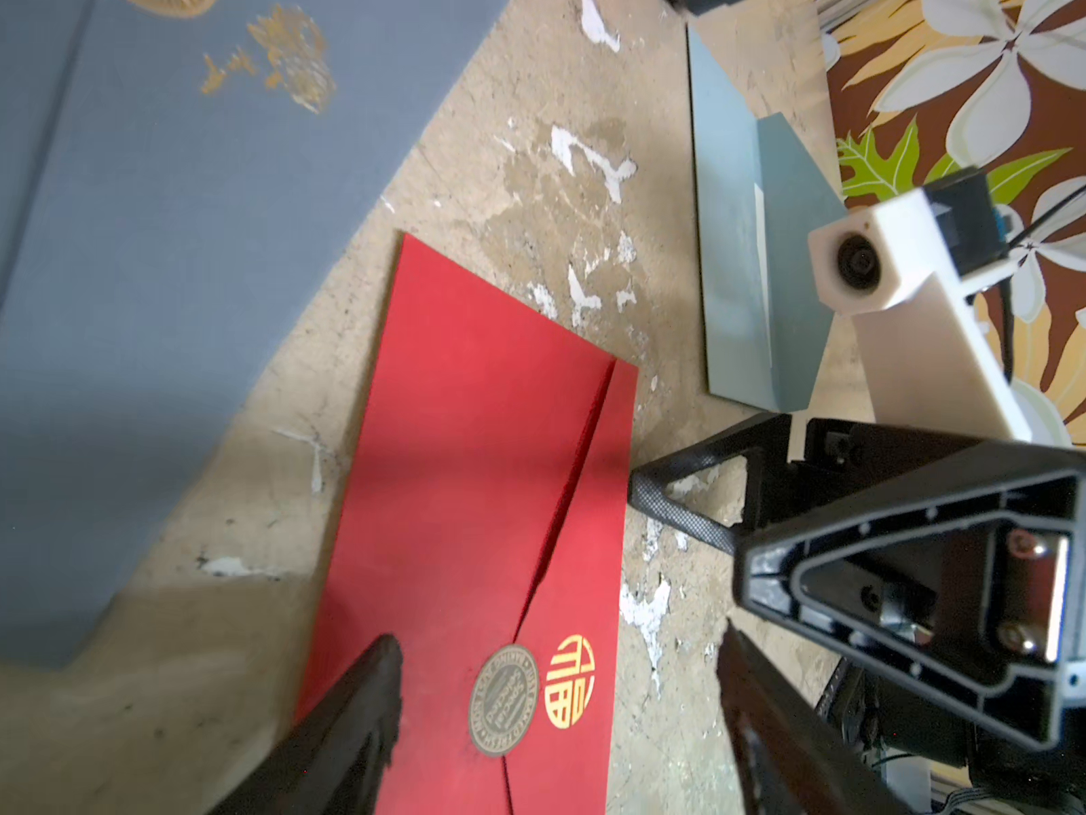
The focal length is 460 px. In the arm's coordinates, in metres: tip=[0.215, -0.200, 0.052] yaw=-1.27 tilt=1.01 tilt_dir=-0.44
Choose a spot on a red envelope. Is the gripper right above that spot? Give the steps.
Red envelope: pixel (483, 516)
Spot straight below the gripper: (455, 624)
Error right in the image ≈ 0.008 m
Error up in the image ≈ 0.027 m
Image right, in the arm's axes = (cos(yaw), sin(yaw)) = (cos(-1.27), sin(-1.27)) = (0.296, -0.955)
Image up, in the arm's axes = (-sin(yaw), cos(yaw)) = (0.955, 0.296)
Move = error right × image right + error up × image up = 0.008 × (0.296, -0.955) + 0.027 × (0.955, 0.296) = (0.028, 0.000) m
Goal = tip + move = (0.215, -0.200) + (0.028, 0.000) = (0.243, -0.200) m
Distance to move = √(0.028² + 0.000²) = 0.028 m
Lined up (within 0.02 m)? 0.028 ≥ 0.02, so no
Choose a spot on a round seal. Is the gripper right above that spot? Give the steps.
Round seal: pixel (506, 691)
Spot straight below the gripper: (455, 624)
Error right in the image ≈ 0.018 m
Error up in the image ≈ -0.019 m
Image right, in the arm's axes = (cos(yaw), sin(yaw)) = (cos(-1.27), sin(-1.27)) = (0.296, -0.955)
Image up, in the arm's axes = (-sin(yaw), cos(yaw)) = (0.955, 0.296)
Move = error right × image right + error up × image up = 0.018 × (0.296, -0.955) + (-0.019) × (0.955, 0.296) = (-0.013, -0.023) m
Goal = tip + move = (0.215, -0.200) + (-0.013, -0.023) = (0.202, -0.223) m
Distance to move = √((-0.013)² + (-0.023)²) = 0.026 m
Lined up (within 0.02 m)? 0.026 ≥ 0.02, so no
